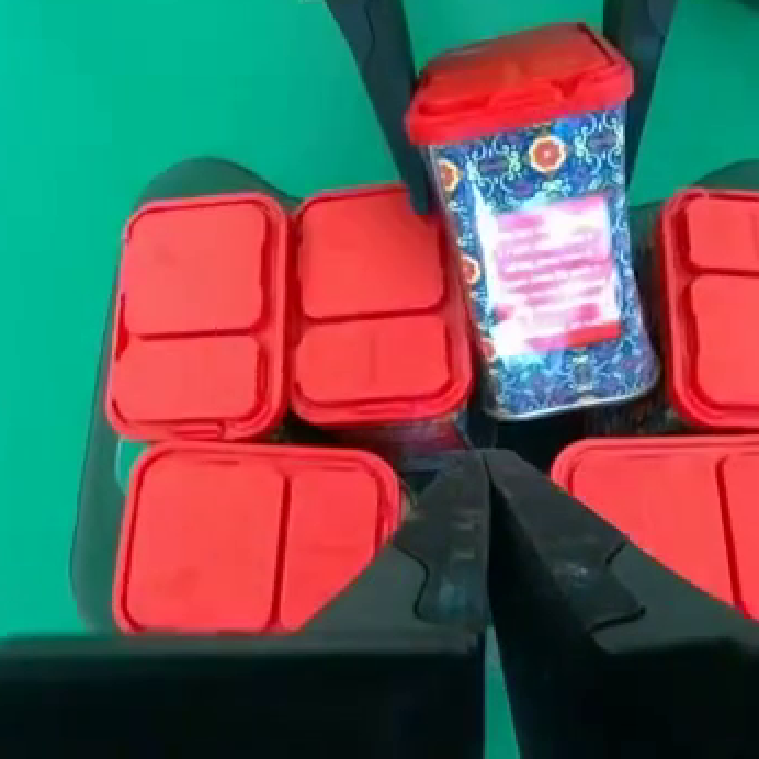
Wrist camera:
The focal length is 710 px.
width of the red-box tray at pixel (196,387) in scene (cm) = 4.6
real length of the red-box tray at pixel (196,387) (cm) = 6.4
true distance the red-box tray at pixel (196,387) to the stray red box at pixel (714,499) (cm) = 12.9
